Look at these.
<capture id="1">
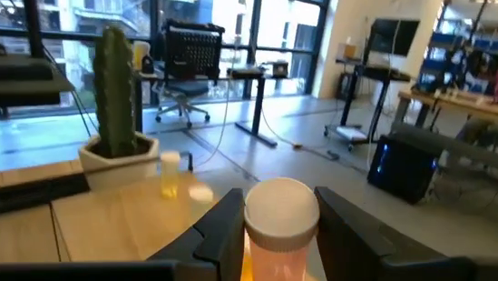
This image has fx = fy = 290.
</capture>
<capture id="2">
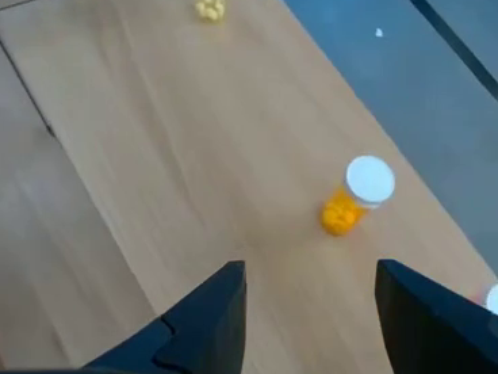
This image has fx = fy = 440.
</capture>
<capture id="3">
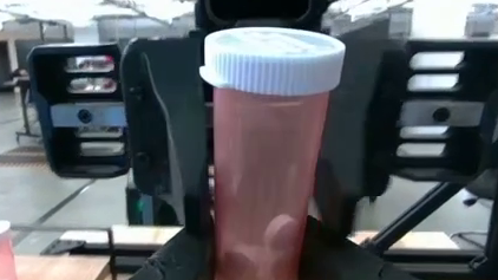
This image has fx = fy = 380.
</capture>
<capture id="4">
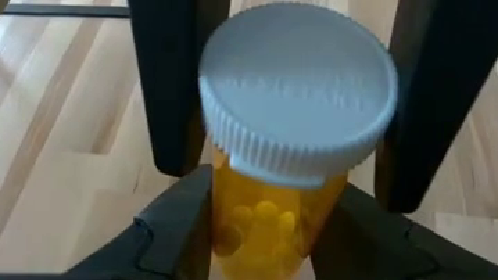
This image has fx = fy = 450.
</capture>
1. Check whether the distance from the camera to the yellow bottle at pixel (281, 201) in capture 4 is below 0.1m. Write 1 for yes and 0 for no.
1
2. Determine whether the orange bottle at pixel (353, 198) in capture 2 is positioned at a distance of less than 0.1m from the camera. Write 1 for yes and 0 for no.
0
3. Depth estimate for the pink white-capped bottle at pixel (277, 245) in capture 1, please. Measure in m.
0.09
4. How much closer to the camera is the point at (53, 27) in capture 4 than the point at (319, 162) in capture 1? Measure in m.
2.73
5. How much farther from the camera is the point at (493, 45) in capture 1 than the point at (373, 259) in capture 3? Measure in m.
3.22
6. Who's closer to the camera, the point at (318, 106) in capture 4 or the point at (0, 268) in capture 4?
point at (318, 106) in capture 4
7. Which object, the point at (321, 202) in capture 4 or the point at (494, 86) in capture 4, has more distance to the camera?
point at (494, 86) in capture 4
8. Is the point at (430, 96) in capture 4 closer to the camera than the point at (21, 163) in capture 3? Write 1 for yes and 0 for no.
1
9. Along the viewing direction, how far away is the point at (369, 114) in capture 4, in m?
0.06
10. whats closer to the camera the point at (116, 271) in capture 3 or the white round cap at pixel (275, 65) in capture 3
white round cap at pixel (275, 65) in capture 3
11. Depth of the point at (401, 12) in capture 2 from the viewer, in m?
1.79
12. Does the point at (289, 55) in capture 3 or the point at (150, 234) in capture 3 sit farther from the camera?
point at (150, 234) in capture 3
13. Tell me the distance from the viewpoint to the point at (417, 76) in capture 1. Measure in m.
3.52
